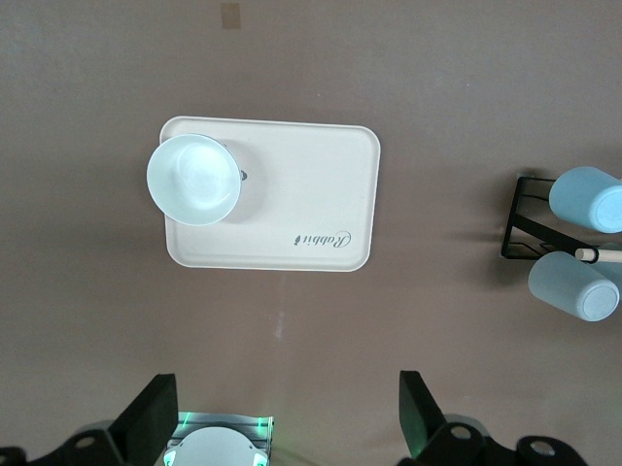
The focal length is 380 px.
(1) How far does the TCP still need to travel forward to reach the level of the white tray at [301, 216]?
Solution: Ignoring sideways offset, the white tray at [301, 216] is ahead of the fingertips along the approach axis by 41.0 centimeters.
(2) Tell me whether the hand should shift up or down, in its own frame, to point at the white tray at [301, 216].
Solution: For pointing at the white tray at [301, 216], the required vertical shift in the gripper's own frame is up.
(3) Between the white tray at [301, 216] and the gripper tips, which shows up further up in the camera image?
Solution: The white tray at [301, 216] is further up in the camera image.
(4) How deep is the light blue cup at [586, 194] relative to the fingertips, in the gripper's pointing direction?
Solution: The forward offset of the light blue cup at [586, 194] from the gripper's fingertips along the gripper's pointing direction is 28.8 centimeters.
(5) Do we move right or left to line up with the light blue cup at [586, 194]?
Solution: Compared with the jaws, the light blue cup at [586, 194] is off to the right.
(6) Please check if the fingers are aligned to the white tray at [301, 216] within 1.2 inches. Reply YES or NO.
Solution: NO
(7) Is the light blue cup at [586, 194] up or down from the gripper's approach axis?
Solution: In the end effector's frame, pointing straight at the light blue cup at [586, 194] requires the gripper to move up.
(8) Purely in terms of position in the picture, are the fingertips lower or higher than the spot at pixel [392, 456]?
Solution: The fingertips are higher in the picture.
